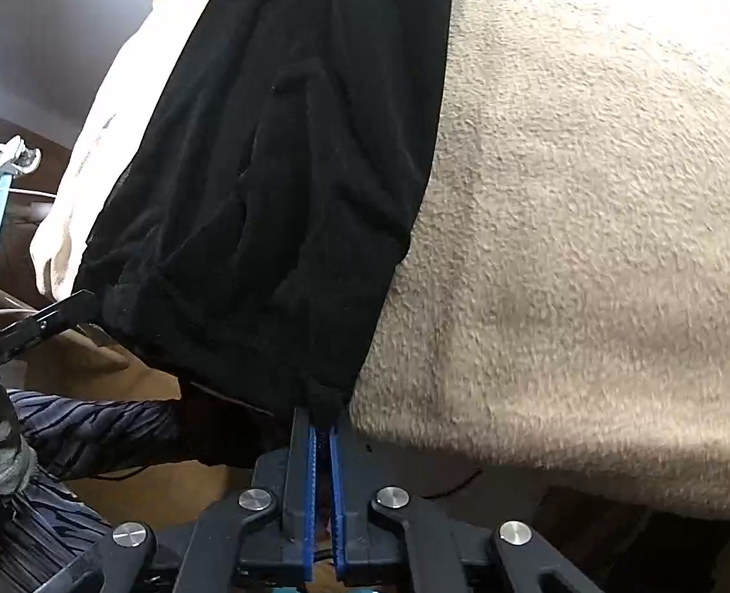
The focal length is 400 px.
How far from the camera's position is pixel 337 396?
0.12 m

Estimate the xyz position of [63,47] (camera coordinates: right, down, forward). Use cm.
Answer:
(-84.9, -76.8, 74.5)

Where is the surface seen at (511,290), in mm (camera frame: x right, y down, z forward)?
(43, -2, 110)

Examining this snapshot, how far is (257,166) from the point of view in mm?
146

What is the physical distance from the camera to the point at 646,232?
93mm

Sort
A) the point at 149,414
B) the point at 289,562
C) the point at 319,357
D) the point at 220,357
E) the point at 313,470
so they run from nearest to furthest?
the point at 289,562 → the point at 313,470 → the point at 319,357 → the point at 220,357 → the point at 149,414

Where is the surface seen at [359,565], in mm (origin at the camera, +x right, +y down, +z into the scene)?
(0, 48, 60)

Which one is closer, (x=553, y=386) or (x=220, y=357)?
(x=553, y=386)

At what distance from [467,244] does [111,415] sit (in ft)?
1.37

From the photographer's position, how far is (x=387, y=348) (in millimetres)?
123

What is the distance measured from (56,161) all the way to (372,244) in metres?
1.76

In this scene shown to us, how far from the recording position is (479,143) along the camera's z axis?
0.407 ft

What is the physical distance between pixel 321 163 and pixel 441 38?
0.241 ft

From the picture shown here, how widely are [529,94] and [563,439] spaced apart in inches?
4.36

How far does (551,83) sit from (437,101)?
0.04 m

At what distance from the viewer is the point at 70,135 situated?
1.25 m

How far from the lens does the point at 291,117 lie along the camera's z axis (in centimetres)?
14.5

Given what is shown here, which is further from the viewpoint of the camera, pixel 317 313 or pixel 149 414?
pixel 149 414

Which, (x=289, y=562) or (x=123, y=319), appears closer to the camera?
(x=289, y=562)

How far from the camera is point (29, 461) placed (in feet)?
0.66

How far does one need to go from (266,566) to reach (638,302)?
109mm

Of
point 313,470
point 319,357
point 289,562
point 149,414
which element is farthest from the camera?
point 149,414

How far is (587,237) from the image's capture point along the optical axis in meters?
0.10
